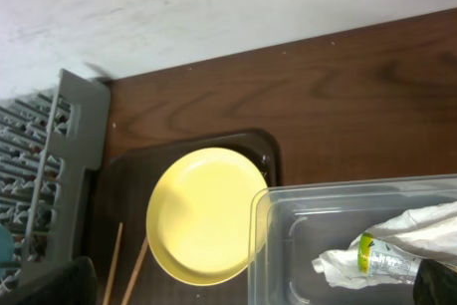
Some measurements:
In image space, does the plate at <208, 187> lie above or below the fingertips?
Above
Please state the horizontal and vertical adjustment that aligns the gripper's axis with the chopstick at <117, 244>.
Left 20.3cm, down 23.6cm
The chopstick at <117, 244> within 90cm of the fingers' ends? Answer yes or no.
Yes
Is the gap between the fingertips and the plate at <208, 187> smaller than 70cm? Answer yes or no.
Yes
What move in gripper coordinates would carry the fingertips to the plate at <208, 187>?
Left 6.3cm, down 14.7cm, forward 33.8cm
